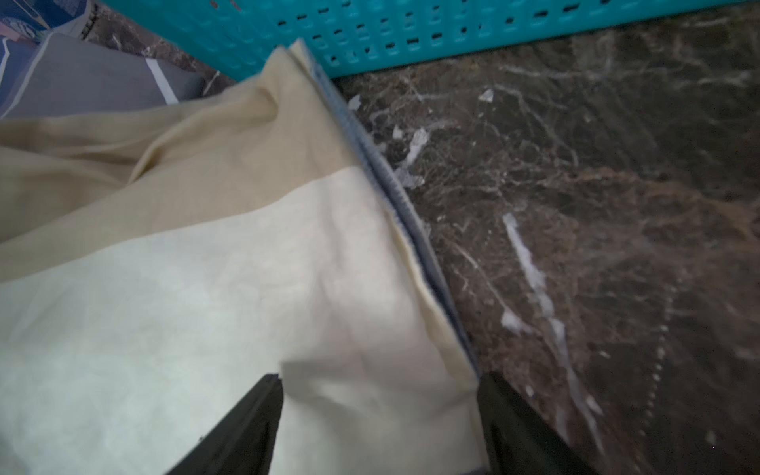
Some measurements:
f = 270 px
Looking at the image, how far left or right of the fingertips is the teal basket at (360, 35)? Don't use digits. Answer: Left by nine millimetres
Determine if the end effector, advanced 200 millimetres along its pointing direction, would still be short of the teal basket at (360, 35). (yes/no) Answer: No
